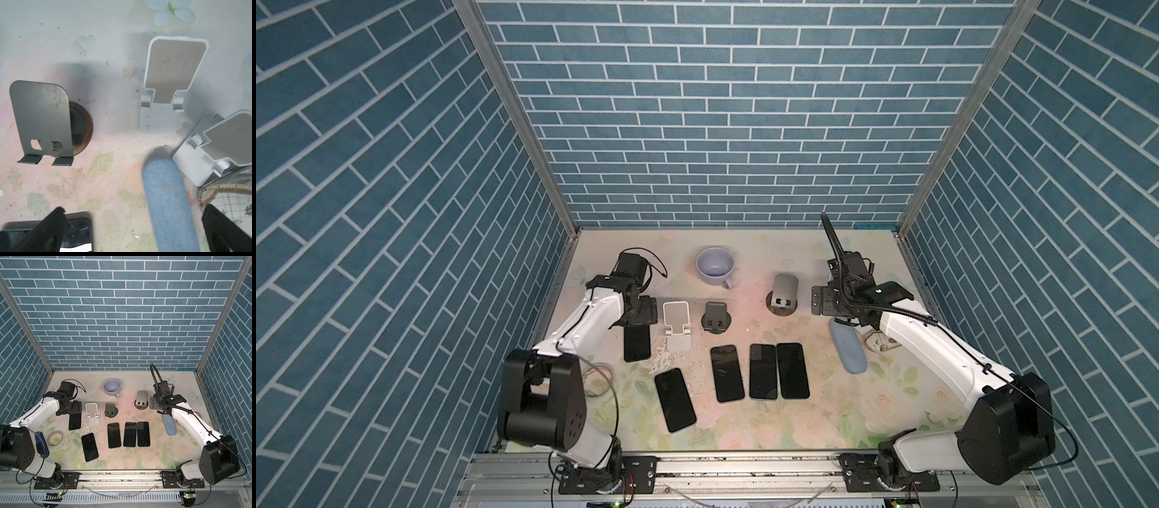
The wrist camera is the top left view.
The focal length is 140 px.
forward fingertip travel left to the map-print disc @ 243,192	3 in
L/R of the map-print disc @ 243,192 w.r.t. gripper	Right
